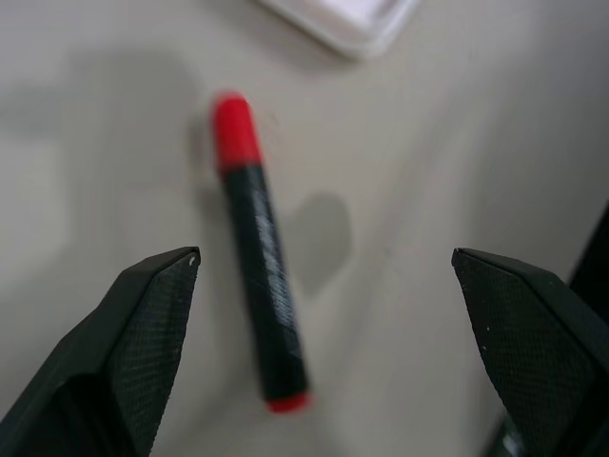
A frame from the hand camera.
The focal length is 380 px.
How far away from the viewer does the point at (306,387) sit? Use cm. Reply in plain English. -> Its depth is about 13.4 cm.
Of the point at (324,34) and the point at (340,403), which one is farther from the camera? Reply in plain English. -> The point at (324,34), by depth.
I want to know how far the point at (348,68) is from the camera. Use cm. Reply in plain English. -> Its depth is about 16.7 cm.
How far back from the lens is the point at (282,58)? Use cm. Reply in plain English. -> Maybe 16.5 cm.
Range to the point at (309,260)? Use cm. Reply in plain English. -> The point at (309,260) sits about 14.7 cm away.
